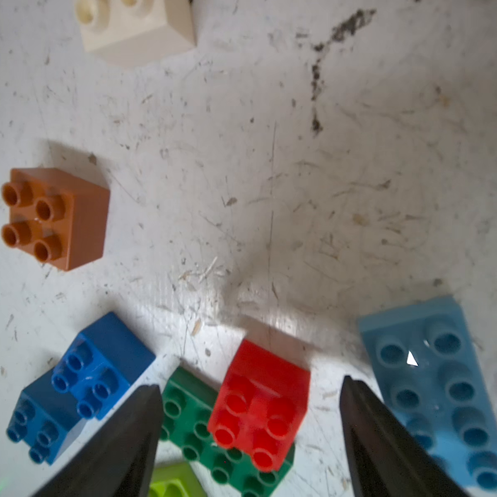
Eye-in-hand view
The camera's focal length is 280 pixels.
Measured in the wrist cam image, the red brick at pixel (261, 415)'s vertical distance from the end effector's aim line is 13 millimetres down.
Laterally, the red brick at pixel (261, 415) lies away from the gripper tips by 6 millimetres to the right.
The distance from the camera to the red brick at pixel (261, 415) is 105 millimetres.
